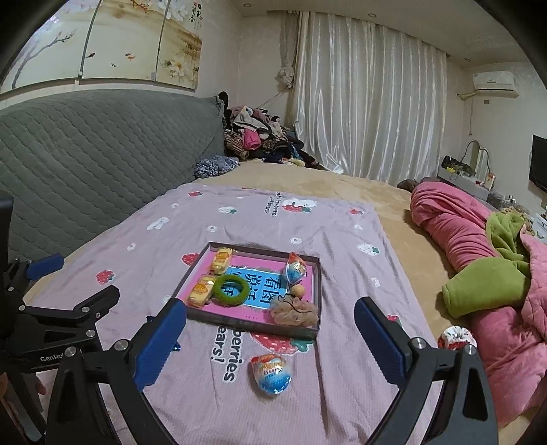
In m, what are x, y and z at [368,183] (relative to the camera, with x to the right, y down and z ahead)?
(0.725, -0.422, 1.429)

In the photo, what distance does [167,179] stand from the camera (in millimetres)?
1030

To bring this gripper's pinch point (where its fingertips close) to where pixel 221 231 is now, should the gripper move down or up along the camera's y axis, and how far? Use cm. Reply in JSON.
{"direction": "up", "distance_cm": 6.2}

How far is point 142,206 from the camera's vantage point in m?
0.859

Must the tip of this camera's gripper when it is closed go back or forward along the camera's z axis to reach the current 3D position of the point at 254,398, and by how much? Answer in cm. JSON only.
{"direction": "forward", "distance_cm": 12.0}

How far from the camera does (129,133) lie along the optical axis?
2.318ft

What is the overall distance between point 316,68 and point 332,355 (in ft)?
9.124

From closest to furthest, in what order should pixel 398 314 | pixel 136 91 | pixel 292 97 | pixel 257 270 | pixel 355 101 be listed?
pixel 398 314
pixel 257 270
pixel 136 91
pixel 355 101
pixel 292 97

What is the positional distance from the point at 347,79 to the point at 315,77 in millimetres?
404

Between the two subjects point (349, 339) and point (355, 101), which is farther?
point (355, 101)

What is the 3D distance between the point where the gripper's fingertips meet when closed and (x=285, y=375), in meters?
0.203

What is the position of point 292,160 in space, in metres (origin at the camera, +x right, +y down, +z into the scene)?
(0.203, -0.760, 1.930)

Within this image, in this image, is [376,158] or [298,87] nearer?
[298,87]

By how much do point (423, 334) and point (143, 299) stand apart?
2.085ft

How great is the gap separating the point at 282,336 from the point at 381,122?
9.112 ft

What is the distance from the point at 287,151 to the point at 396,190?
3.550 feet

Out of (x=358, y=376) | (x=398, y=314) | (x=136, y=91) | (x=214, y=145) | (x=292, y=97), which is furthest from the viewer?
(x=292, y=97)

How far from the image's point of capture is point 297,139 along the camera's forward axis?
2347 millimetres

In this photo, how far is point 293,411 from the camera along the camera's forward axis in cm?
23.3

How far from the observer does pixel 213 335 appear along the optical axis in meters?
0.360

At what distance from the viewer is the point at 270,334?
1.228 ft

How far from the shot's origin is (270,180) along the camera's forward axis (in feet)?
4.070

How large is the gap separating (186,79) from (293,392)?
77.34 inches

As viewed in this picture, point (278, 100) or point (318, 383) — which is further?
point (278, 100)

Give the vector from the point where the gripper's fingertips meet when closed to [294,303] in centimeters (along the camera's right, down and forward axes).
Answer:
(4.2, 8.4, 25.4)

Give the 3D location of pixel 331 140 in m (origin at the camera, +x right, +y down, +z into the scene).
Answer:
(0.732, -1.204, 2.291)

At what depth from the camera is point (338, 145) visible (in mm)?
2311
